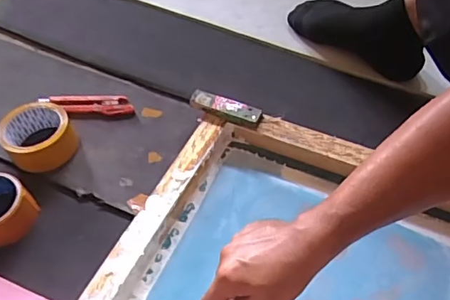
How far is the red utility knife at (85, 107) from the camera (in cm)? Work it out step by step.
Edge pixels: (39, 103), (132, 104)
Real span across the line of sight ≈ 14.8 cm
Apparent span = √((132 - 39)² + (104 - 103)²) = 93 px
Focal length ≈ 470 px
Distance = focal length × real span / apparent span = 470 × 14.8 / 93 = 74.8 cm
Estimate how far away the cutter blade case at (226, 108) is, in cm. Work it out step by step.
Edge pixels: (191, 95), (261, 121)
Real span across the line of sight ≈ 10.9 cm
Apparent span = √((261 - 191)² + (121 - 95)²) = 75 px
Distance = focal length × real span / apparent span = 470 × 10.9 / 75 = 68.3 cm
